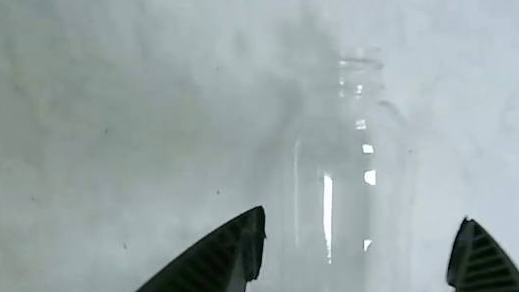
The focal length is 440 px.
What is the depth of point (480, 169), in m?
0.162
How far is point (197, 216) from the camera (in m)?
0.164
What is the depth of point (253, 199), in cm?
16.3
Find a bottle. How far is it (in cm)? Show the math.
Position in the image: (347, 176)
Opposite edges: (286, 230), (407, 231)
Size in pixels = sqrt((407 - 286)^2 + (231 - 230)^2) = 121 px
Real size ≈ 4.5 cm
Depth = focal length * real size / size in pixels = 440 * 4.5 / 121 = 16.4 cm
